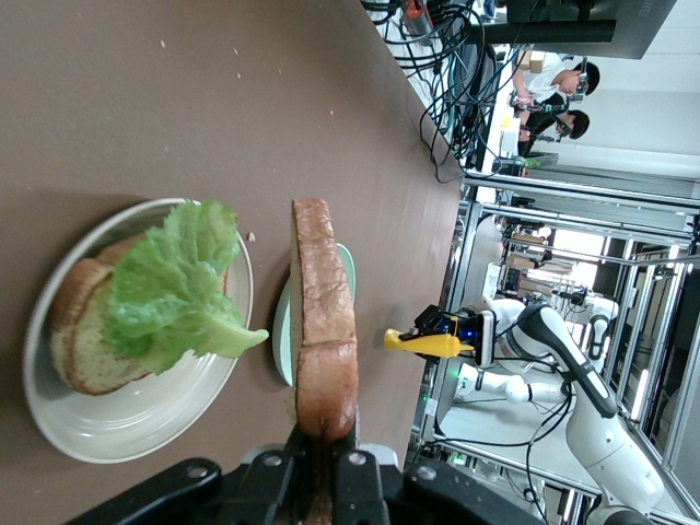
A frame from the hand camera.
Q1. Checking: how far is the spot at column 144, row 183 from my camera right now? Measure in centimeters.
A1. about 30.7 centimeters

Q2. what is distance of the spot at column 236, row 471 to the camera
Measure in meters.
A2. about 0.119 meters

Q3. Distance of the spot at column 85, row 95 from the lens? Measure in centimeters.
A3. about 25.6 centimeters

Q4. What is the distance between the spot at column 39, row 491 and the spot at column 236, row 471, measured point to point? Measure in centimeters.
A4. about 25.6 centimeters

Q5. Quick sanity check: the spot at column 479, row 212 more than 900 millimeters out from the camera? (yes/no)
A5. yes

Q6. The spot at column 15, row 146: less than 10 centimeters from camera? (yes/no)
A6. no

